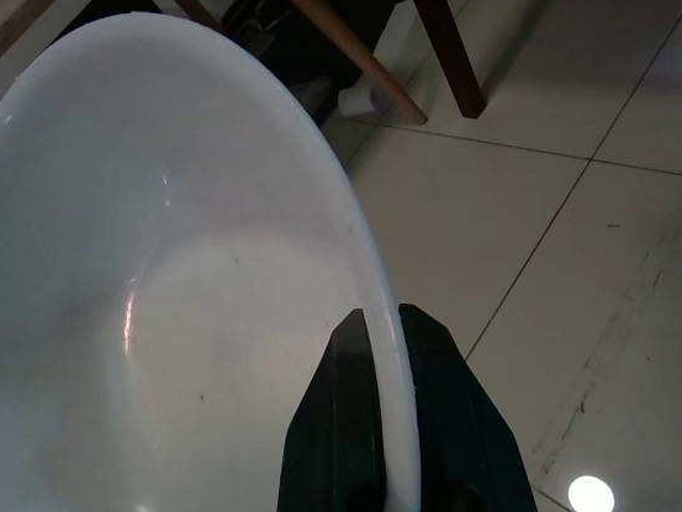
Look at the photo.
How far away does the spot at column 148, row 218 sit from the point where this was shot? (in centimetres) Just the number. 13.3
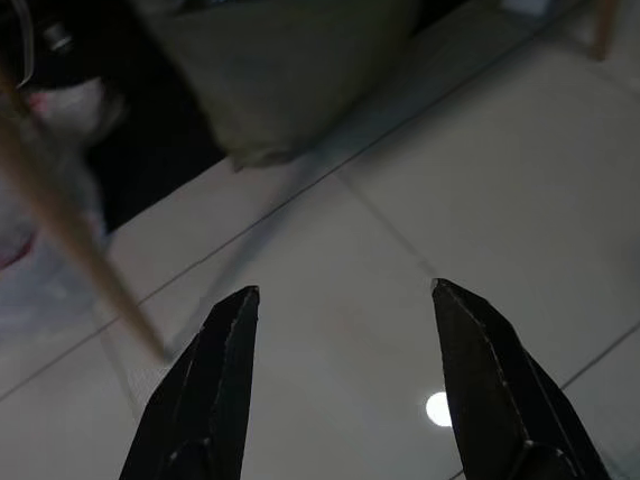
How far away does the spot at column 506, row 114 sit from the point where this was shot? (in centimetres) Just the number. 91.2
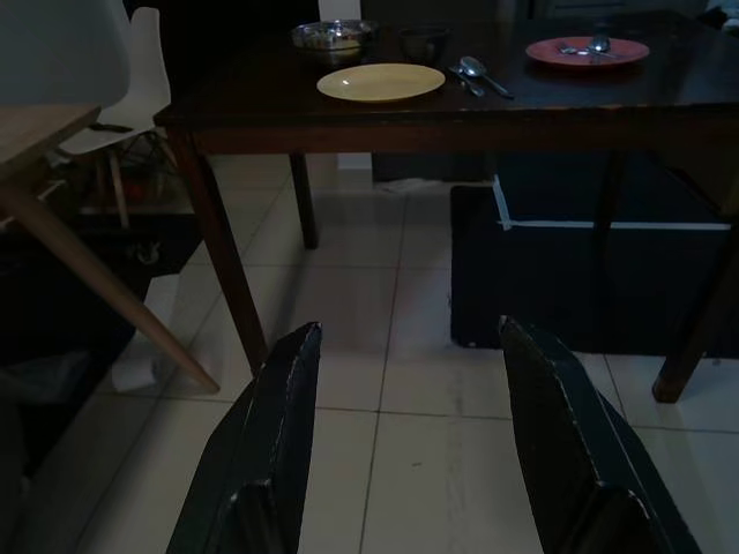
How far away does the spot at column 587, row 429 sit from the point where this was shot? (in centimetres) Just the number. 7.3
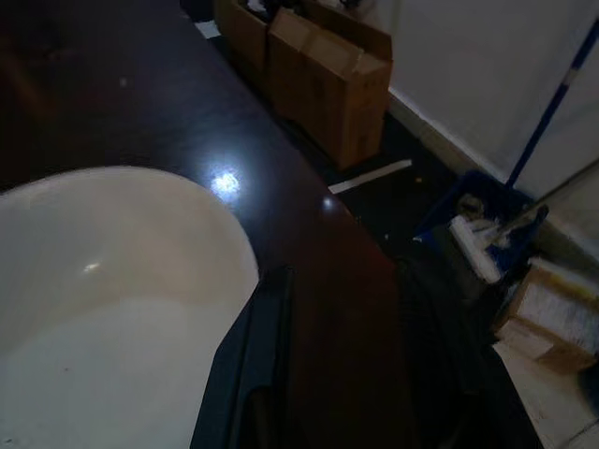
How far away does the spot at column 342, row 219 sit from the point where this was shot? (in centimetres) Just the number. 20.7
